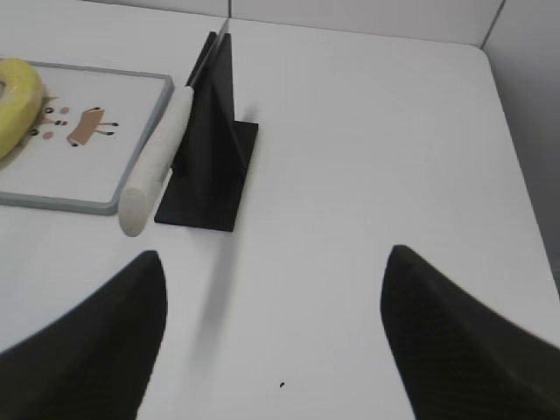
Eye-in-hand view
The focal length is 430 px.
| camera depth of the surface at x=299, y=388 | 33 centimetres |
| nearest to cam (the stand near x=214, y=149|the surface at x=475, y=321) | the surface at x=475, y=321 |
| estimated 3D distance, the surface at x=475, y=321 to the stand near x=214, y=149 | 36 centimetres |
| camera range to the surface at x=157, y=45 | 61 centimetres |
